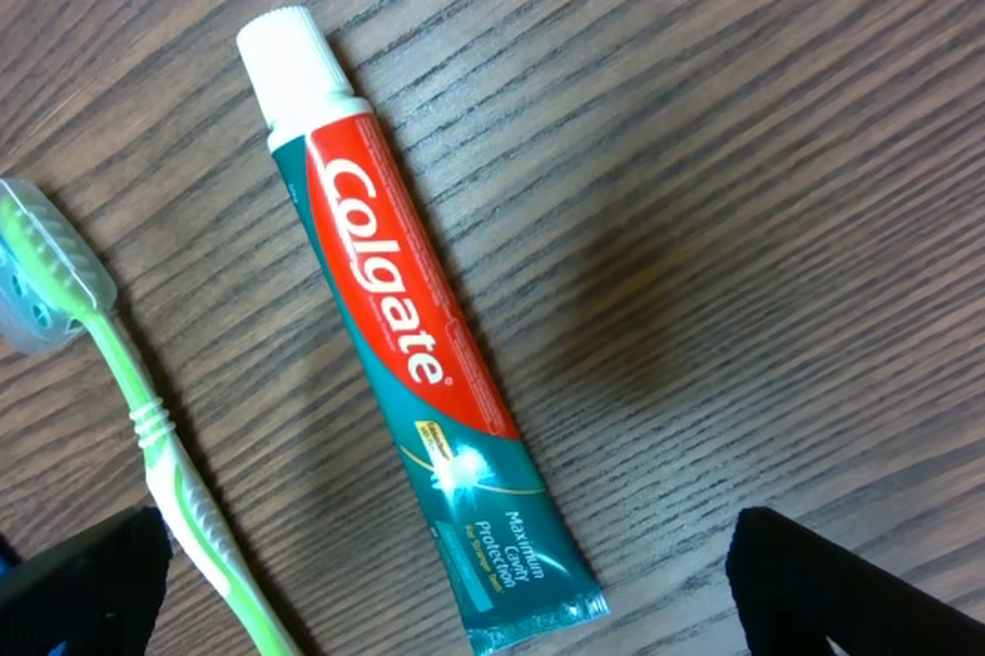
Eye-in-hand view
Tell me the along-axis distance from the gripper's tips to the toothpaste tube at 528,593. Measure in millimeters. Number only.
25
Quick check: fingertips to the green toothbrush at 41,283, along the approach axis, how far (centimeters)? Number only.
4.9
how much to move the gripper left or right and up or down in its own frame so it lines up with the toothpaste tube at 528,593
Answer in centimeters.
right by 2.0 / down by 4.0
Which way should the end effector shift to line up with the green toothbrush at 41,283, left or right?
left
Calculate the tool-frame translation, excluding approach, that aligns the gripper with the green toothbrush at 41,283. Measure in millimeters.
left by 88 / up by 26
